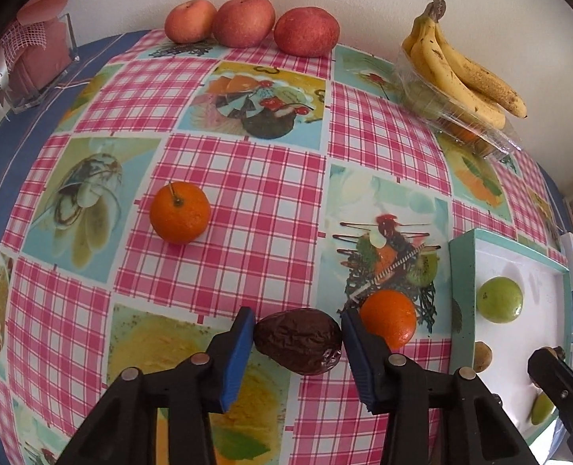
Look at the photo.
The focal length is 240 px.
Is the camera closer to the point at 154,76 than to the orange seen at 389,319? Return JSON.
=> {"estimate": false}
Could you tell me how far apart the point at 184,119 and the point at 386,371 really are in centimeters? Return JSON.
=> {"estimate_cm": 20.9}
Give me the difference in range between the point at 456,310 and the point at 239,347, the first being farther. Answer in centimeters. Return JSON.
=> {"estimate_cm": 5.7}
